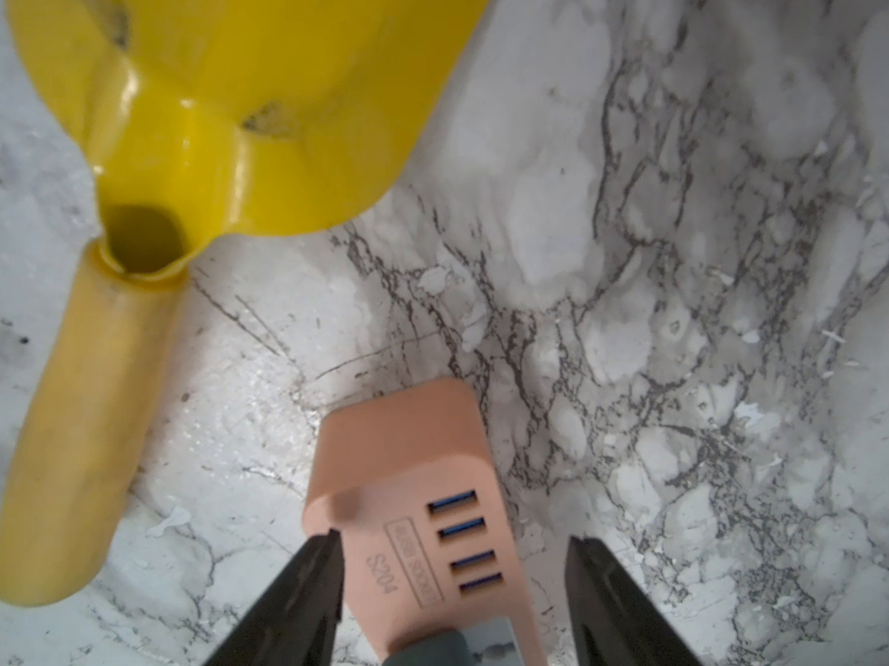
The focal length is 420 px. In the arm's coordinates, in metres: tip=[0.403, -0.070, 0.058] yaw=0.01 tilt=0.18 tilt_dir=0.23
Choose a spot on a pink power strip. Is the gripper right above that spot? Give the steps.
Pink power strip: at (411, 455)
Where the gripper would land: (442, 513)
Gap right in the picture: about -0.007 m
Gap up in the picture: about 0.015 m
Picture right, in the arm's axes = (cos(yaw), sin(yaw)) = (cos(0.01), sin(0.01)) = (1.000, 0.010)
Picture up, in the arm's axes = (-sin(yaw), cos(yaw)) = (-0.010, 1.000)
Move = gap right * picture right + gap up * picture up = -0.007 * (1.000, 0.010) + 0.015 * (-0.010, 1.000) = (-0.007, 0.015) m
Target = tip + move = (0.403, -0.070) + (-0.007, 0.015) = (0.396, -0.055) m
Distance to move = sqrt((-0.007)^2 + 0.015^2) = 0.017 m
Lined up (within 0.02 m)? 0.017 < 0.02, so yes
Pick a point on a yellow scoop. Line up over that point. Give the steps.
Yellow scoop: at (234, 66)
Where the gripper would land: (442, 513)
Gap right in the picture: about -0.031 m
Gap up in the picture: about 0.092 m
Picture right, in the arm's axes = (cos(yaw), sin(yaw)) = (cos(0.01), sin(0.01)) = (1.000, 0.010)
Picture up, in the arm's axes = (-sin(yaw), cos(yaw)) = (-0.010, 1.000)
Move = gap right * picture right + gap up * picture up = -0.031 * (1.000, 0.010) + 0.092 * (-0.010, 1.000) = (-0.032, 0.092) m
Target = tip + move = (0.403, -0.070) + (-0.032, 0.092) = (0.371, 0.022) m
Distance to move = sqrt((-0.032)^2 + 0.092^2) = 0.097 m
Lined up before moving (within 0.02 m)? 0.097 >= 0.02, so no
